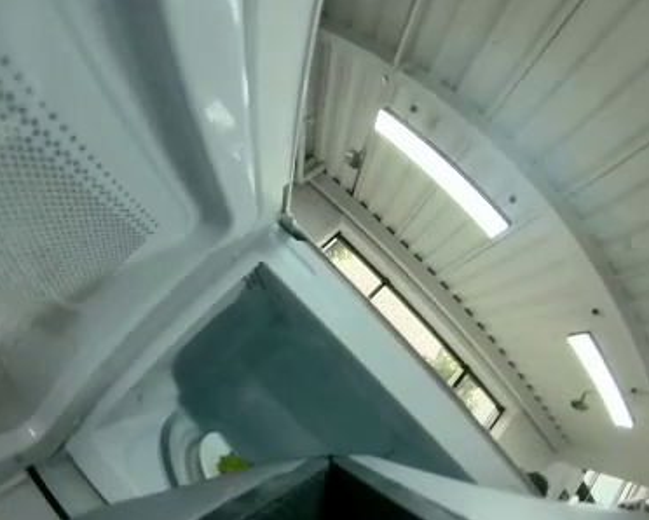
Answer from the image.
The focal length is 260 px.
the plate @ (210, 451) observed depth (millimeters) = 195
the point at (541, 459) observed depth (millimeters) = 2207
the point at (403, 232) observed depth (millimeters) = 2871
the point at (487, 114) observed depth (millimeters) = 1466
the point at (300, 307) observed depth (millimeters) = 165
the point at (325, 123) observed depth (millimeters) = 2651
